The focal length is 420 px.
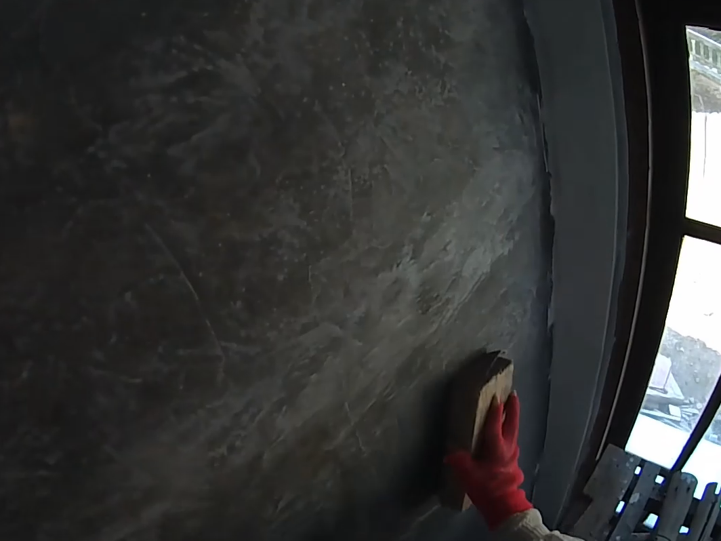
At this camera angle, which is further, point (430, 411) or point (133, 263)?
point (430, 411)

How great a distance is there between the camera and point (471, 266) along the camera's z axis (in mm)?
459

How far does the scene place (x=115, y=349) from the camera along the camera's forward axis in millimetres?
215

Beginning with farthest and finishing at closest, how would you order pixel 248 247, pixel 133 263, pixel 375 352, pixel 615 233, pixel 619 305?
1. pixel 619 305
2. pixel 615 233
3. pixel 375 352
4. pixel 248 247
5. pixel 133 263

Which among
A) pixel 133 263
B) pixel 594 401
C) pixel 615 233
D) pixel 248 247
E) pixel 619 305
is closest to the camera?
pixel 133 263

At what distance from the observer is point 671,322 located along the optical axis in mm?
2473

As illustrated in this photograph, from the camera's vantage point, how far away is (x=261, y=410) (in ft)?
0.994

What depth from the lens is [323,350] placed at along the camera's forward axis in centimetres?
33.5

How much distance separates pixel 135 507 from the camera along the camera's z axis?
0.239 m

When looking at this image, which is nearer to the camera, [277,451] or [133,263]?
[133,263]

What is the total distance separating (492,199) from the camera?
0.460 m

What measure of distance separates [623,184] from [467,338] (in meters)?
0.338

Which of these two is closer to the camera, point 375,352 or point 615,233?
point 375,352

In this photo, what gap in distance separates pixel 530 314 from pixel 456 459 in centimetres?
26.5

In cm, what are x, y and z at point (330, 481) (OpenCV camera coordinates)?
(-2.9, 21.4, 38.4)

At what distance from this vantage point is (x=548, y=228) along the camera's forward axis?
1.961 ft

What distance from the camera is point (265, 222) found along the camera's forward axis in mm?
271

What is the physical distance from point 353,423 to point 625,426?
0.833m

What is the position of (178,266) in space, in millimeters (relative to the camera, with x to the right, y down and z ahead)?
(-110, -3, 234)

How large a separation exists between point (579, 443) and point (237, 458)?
0.914 m

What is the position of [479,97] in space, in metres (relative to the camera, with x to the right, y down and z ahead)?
(0.128, -0.184, 0.404)

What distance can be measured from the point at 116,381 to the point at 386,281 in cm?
23.4

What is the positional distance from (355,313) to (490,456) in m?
0.289
